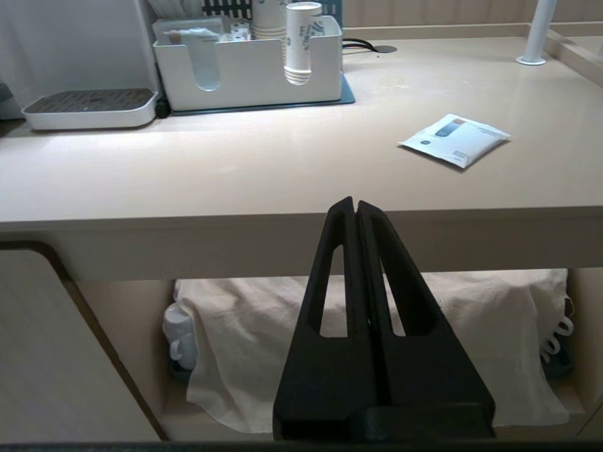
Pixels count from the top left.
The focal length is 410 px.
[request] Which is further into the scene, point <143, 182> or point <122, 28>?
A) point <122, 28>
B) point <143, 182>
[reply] A
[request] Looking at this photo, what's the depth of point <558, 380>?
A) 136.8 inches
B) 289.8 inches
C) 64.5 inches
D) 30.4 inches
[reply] D
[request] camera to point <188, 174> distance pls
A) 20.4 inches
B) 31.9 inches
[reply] A
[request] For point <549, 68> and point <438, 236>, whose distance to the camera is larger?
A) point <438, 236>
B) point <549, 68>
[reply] B
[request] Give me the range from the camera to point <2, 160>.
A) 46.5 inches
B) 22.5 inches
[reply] B
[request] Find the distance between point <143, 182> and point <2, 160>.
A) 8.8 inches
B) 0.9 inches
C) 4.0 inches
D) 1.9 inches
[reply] A
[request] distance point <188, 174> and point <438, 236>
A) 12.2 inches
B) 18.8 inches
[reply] A
